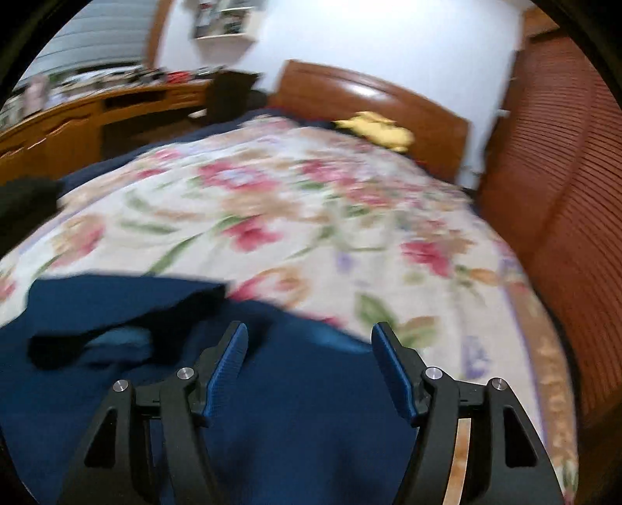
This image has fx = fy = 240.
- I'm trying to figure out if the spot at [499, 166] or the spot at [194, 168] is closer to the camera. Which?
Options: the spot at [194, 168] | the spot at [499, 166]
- the spot at [194, 168]
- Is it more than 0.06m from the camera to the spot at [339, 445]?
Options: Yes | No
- Yes
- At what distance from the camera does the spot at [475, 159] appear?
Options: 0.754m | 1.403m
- 1.403m
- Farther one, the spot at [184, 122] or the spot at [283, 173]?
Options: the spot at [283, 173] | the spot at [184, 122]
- the spot at [184, 122]
